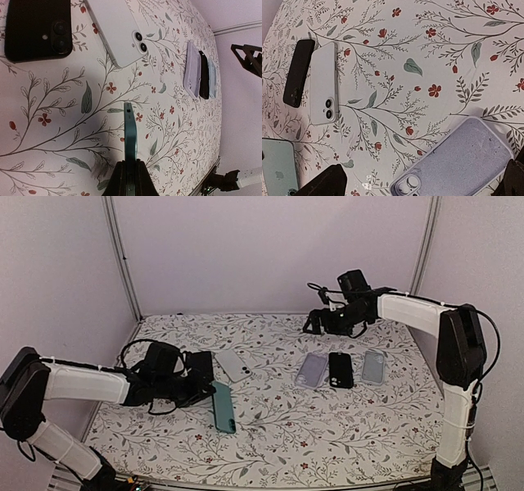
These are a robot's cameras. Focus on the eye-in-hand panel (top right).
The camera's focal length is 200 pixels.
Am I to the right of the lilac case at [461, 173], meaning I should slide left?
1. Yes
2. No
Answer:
2
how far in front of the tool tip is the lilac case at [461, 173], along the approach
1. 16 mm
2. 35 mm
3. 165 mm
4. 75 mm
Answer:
4
